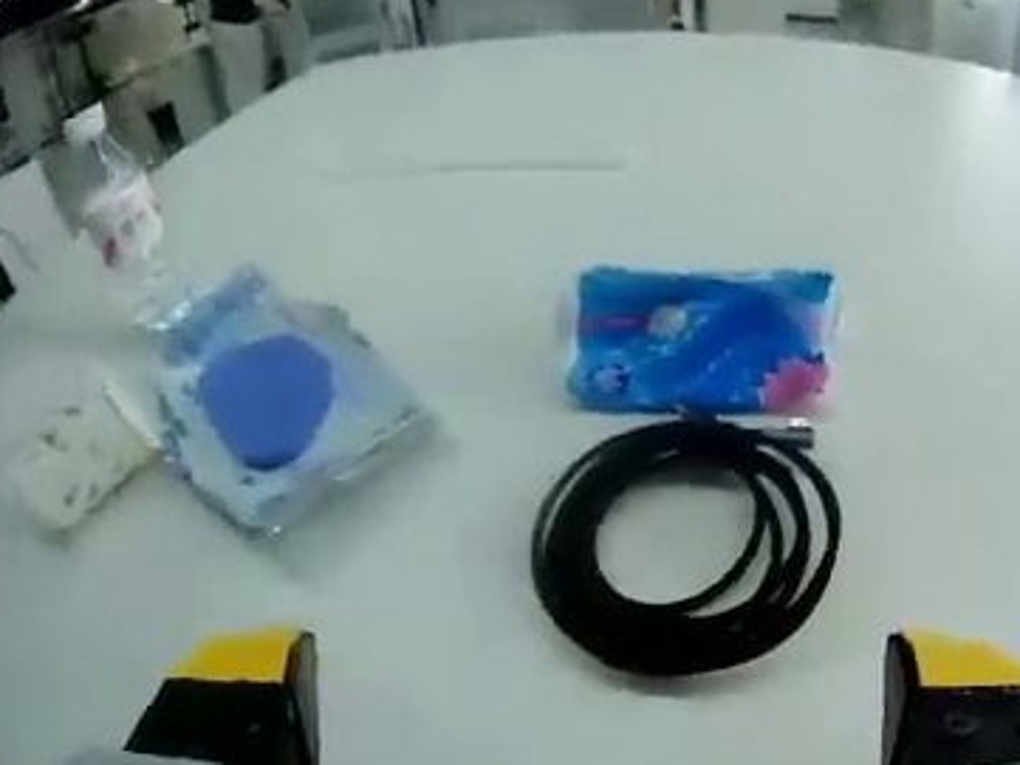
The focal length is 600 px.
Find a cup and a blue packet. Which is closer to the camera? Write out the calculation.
Cup: pixel (83, 458), depth: about 22.3 cm
Blue packet: pixel (702, 337), depth: about 29.4 cm
Comparison: 22.3 < 29.4
Answer: cup
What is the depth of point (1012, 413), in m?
0.253
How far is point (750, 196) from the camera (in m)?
0.429
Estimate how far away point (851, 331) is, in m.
0.309
